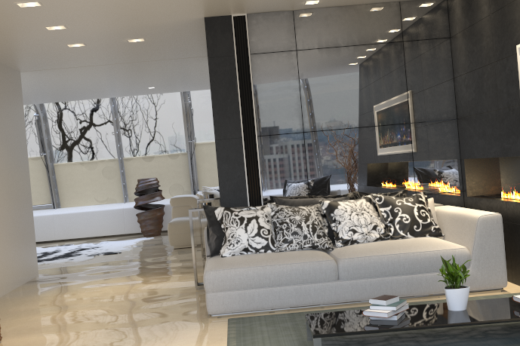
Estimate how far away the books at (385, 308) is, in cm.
446.1
